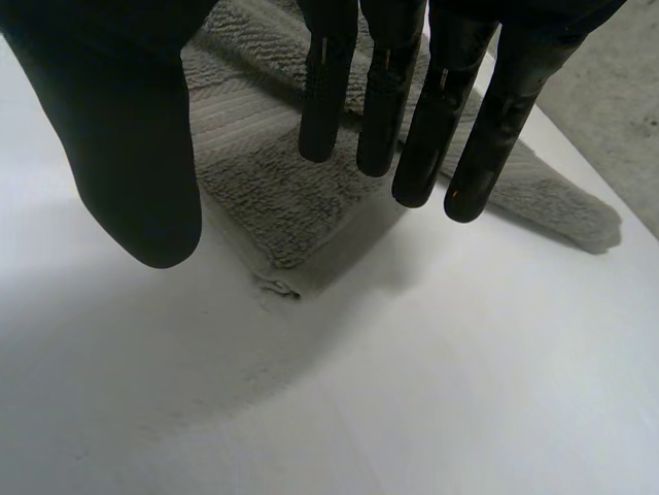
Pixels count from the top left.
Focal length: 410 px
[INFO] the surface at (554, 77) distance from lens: 53.4 centimetres
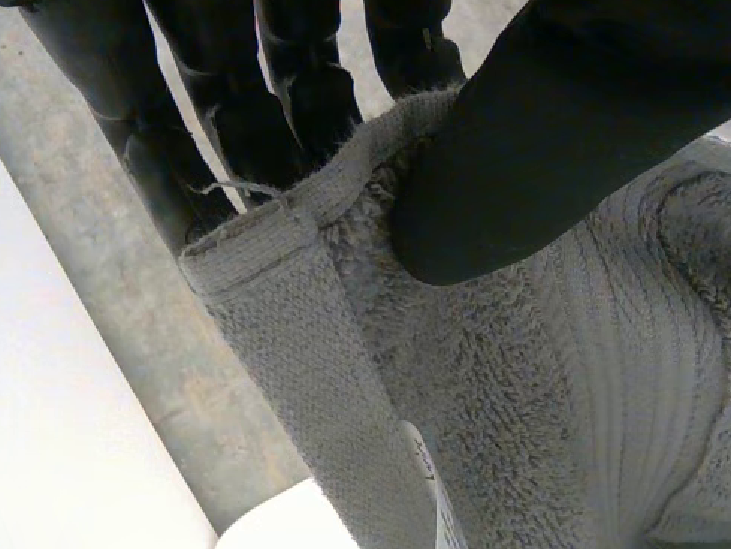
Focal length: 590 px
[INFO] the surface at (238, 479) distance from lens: 65.1 centimetres
